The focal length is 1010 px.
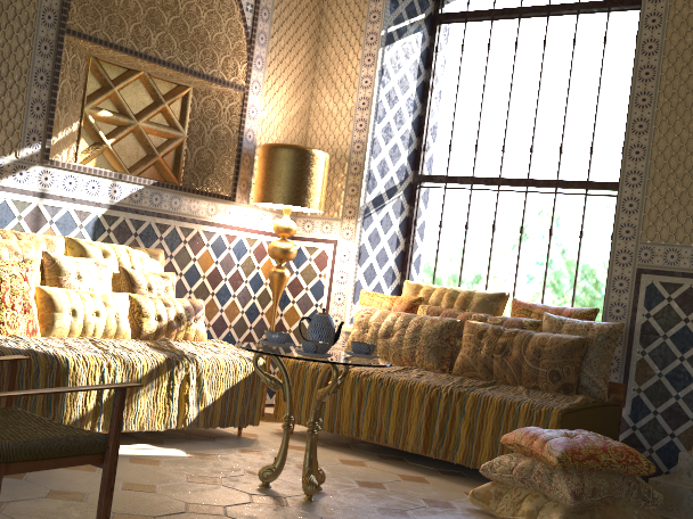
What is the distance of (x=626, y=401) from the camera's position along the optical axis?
8996 mm

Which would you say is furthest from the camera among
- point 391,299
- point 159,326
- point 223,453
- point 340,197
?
point 340,197

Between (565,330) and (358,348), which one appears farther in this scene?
(565,330)

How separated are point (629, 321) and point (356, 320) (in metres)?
2.53

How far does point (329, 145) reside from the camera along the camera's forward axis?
11.2m

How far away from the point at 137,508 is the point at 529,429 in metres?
2.83

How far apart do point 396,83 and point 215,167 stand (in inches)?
90.2

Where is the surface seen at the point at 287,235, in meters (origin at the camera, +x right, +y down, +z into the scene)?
(-0.61, -0.25, 10.35)

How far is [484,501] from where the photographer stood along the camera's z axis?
715cm

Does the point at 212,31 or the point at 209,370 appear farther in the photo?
the point at 212,31

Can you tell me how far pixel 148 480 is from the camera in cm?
674

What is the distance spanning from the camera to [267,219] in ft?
35.9

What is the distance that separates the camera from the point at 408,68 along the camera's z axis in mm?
11375

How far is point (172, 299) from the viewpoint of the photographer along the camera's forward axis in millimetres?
8960

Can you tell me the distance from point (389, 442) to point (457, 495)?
4.08 feet

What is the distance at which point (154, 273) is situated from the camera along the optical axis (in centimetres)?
908

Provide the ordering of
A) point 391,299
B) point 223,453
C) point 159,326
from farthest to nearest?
1. point 391,299
2. point 159,326
3. point 223,453

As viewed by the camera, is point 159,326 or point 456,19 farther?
point 456,19

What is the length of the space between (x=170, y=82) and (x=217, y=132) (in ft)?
2.33

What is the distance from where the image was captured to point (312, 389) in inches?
368

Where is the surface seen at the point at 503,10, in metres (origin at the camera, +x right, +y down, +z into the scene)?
(1.70, -2.71, 11.16)

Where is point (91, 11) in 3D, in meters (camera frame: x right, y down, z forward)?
(-2.24, -2.18, 8.80)

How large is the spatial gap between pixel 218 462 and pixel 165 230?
9.47ft
